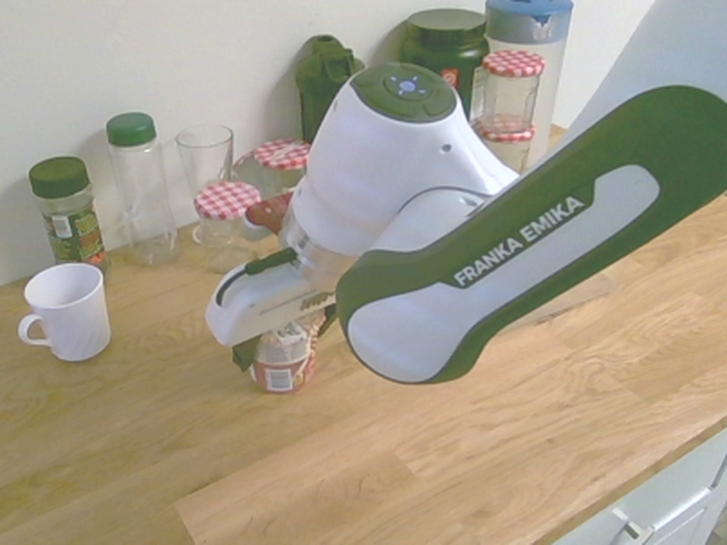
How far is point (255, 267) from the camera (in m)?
0.553
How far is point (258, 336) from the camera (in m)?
0.654
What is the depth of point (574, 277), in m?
0.365
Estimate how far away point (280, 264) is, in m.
0.567
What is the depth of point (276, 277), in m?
0.575
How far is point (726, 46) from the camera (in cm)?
30.1
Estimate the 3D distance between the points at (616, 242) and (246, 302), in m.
0.292
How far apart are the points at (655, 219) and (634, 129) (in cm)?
4.5
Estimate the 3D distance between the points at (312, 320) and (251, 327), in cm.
14.8
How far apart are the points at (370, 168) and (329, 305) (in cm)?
25.4
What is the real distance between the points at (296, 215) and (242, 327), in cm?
10.9
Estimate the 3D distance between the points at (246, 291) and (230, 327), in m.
0.039
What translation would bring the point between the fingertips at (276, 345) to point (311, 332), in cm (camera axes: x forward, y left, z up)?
1.4, -3.6, 1.3
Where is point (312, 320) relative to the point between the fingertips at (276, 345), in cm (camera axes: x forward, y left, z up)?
0.2, -3.8, 2.6
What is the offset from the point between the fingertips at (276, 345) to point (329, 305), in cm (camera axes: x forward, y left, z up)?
-3.3, -5.3, 4.2
